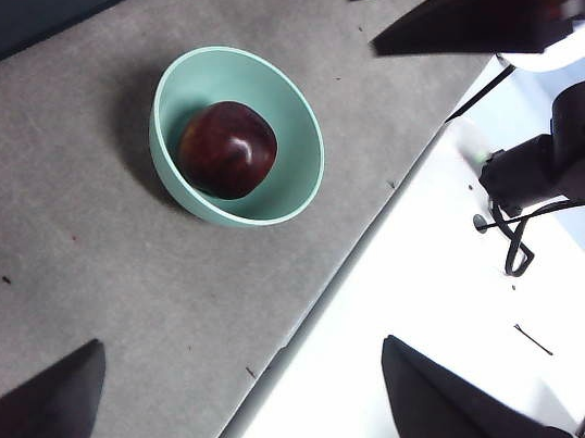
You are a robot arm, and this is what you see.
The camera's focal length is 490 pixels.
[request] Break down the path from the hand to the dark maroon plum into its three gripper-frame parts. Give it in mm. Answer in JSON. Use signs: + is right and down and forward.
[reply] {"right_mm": -11, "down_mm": -14, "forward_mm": 196}
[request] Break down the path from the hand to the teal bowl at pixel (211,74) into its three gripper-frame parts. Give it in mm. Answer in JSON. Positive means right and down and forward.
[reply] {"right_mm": -24, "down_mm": -54, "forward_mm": 243}
